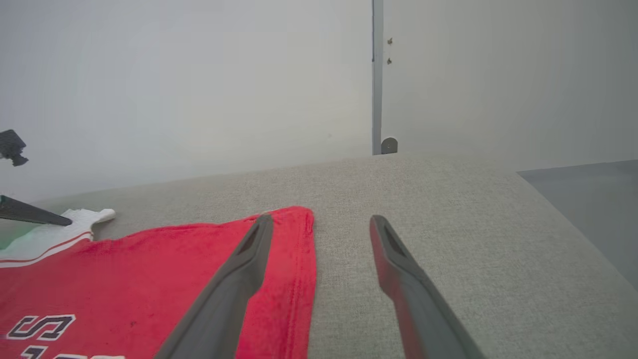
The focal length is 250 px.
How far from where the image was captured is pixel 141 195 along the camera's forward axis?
38.1 cm

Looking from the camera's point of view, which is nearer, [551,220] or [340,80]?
[551,220]

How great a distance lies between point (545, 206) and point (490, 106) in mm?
378

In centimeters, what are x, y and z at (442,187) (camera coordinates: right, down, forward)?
(15.9, 0.9, 31.1)

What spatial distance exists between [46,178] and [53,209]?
0.340m

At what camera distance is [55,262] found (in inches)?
10.98

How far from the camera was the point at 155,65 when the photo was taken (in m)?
0.465

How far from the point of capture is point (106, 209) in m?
0.339

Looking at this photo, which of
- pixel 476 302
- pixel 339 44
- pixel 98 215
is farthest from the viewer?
pixel 339 44

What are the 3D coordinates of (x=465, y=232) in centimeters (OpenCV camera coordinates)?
(15.2, 5.4, 24.9)

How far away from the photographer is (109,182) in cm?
61.6

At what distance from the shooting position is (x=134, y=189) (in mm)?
404

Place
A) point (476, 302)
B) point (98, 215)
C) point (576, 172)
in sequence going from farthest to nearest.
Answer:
point (576, 172) → point (98, 215) → point (476, 302)

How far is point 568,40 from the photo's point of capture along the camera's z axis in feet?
1.541

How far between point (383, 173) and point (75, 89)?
63.7 cm

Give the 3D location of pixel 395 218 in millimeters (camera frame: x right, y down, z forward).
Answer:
(87, 43, 273)

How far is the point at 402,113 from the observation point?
56.2 cm

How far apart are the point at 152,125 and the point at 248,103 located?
0.227m

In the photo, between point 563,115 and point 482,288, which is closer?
point 482,288

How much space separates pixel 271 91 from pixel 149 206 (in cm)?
31.0

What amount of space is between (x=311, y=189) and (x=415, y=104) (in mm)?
367

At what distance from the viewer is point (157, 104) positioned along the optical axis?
51.2 centimetres

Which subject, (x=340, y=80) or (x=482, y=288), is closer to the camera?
(x=482, y=288)
